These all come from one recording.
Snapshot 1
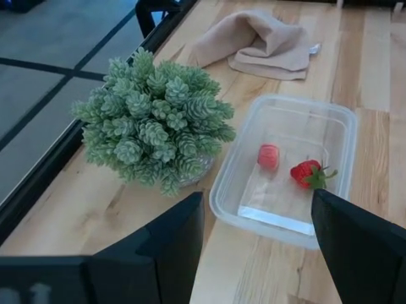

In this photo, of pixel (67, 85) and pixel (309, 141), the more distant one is pixel (67, 85).
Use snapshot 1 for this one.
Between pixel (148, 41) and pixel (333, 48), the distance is 333mm.
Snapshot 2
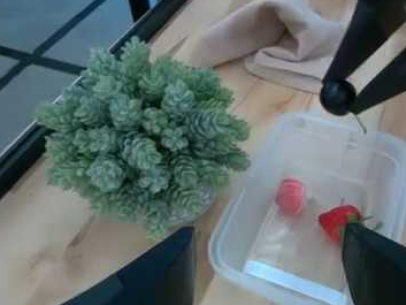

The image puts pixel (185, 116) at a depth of 253mm.
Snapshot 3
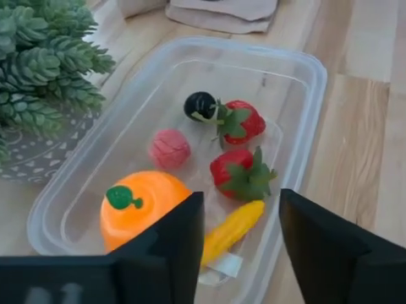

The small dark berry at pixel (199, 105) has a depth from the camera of 213mm.
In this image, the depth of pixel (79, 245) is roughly 184mm.
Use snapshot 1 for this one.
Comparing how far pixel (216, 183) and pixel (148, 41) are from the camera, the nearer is pixel (216, 183).
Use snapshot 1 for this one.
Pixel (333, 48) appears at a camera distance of 449mm.
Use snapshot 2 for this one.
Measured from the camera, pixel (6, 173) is 381mm away.
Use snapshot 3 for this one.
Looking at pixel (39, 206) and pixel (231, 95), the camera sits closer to pixel (39, 206).
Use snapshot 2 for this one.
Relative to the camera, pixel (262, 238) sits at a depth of 314mm.
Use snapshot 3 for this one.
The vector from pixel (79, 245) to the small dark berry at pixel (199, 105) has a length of 129mm.
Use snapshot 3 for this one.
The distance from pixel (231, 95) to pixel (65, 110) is 136mm.
